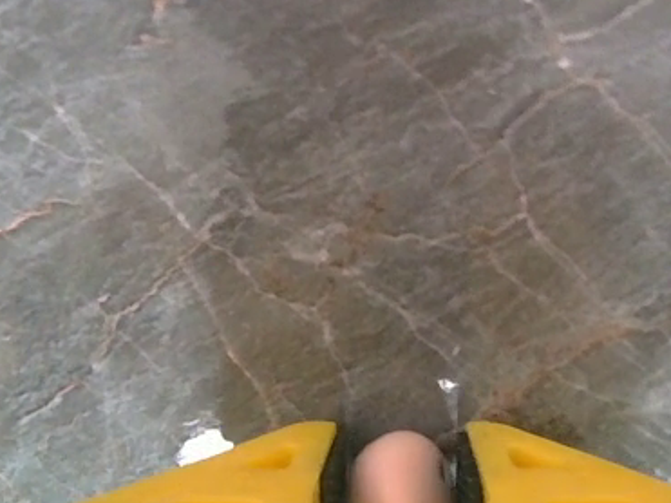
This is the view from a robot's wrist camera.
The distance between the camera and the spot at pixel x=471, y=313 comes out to 85mm.
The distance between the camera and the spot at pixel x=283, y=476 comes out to 77mm.
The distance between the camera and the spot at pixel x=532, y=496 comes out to 71mm.
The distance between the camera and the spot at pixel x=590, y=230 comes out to 79mm.
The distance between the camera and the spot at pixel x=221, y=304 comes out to 89mm.
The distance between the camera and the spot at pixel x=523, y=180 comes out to 77mm.
